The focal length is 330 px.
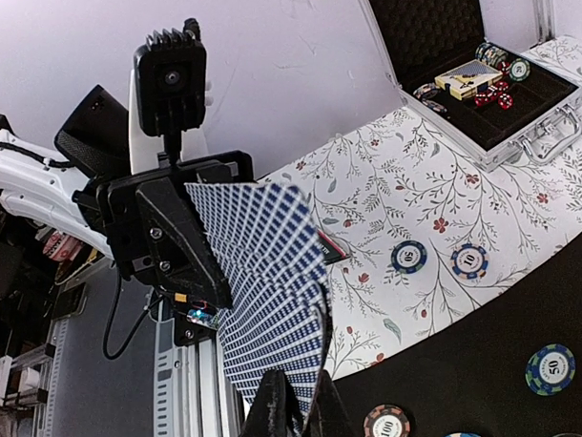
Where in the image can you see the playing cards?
[264,266]

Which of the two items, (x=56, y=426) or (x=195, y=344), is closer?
(x=195, y=344)

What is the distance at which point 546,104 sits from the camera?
30.1 cm

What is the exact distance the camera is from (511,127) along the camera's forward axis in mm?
310

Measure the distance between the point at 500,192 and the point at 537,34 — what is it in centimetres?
44.8

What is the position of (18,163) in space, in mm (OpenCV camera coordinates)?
(-307, -61, 273)

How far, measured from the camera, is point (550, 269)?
238 millimetres

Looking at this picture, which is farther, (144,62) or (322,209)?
(322,209)

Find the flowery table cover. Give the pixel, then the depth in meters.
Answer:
[416, 190], 0.379 meters

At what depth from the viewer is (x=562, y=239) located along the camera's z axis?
0.814 ft

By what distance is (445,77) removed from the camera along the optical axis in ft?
1.402

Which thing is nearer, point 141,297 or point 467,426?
point 467,426

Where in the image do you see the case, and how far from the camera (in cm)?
(510, 147), 31.7 cm

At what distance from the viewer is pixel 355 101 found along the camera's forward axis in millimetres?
537

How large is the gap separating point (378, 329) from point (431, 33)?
1.416 feet

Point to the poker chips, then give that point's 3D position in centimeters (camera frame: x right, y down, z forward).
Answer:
[548, 368], at (20.5, 12.1, 18.3)

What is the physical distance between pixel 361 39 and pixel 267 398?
1.704 feet

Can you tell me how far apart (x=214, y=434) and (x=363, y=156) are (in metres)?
0.415

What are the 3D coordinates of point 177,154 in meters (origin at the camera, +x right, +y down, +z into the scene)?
(-0.067, -0.038, 0.183)

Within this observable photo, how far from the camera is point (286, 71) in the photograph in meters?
0.484

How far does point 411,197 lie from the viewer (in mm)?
376
